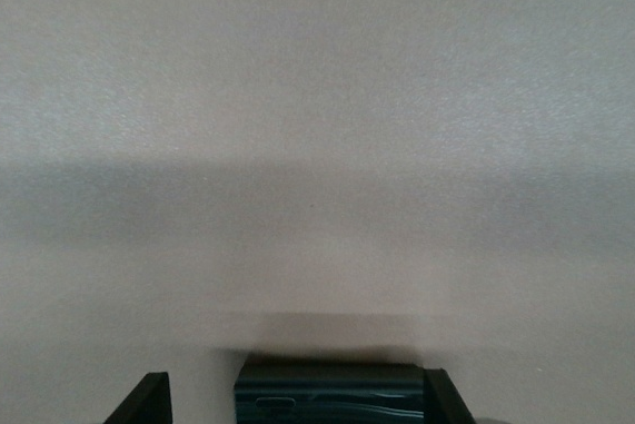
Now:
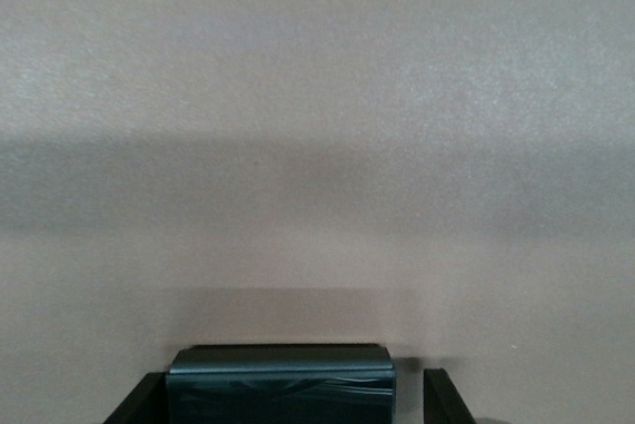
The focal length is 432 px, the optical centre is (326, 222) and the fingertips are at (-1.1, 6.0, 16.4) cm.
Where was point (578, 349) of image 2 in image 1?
[586, 359]
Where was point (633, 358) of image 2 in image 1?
out of view
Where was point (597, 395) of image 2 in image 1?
[604, 401]
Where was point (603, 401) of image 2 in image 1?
[609, 407]
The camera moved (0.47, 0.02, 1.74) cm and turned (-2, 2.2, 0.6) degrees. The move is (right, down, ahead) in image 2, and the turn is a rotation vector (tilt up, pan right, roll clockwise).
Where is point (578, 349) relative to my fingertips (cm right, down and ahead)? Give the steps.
In image 1: (586, 359)
Lens distortion: small
Without the rotation = (586, 359) rotated by (2, -2.2, -0.6) degrees = (563, 337)
Disparity in x = 563 - 578 = -15 px
Pixels from centre = 563 - 326 = 237 px
Depth = (focal length · move right - pixels from centre · move ahead) / disparity = (432 · 0.47 - 237 · 1.74) / (-15) = (203.04 - 412.38) / (-15) = -209.34 / (-15) = 14.0 cm
Right of the camera = (x - centre x) · depth / focal length = (578 - 326) · 14.0 / 432 = 8.2 cm
Down from the camera = (y - centre y) · depth / focal length = (349 - 222) · 14.0 / 432 = 4.1 cm
From the fingertips = (right, down, depth) - fingertips = (8.2, 4.1, 14.0) - (-1.1, 6.0, 16.4) = (9.3, -1.9, -2.4) cm
Would the fingertips close on that exact spot? no
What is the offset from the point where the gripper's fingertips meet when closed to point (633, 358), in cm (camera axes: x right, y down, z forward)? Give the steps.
In image 1: out of view, so can't triangulate
Depth by eye ≈ 14.8 cm
Right of the camera ≈ 10.7 cm
Down from the camera ≈ 4.8 cm
From the fingertips = (right, down, depth) - fingertips = (10.7, 4.8, 14.8) - (-1.1, 6.0, 16.4) = (11.8, -1.2, -1.6) cm
Would the fingertips close on that exact spot? no
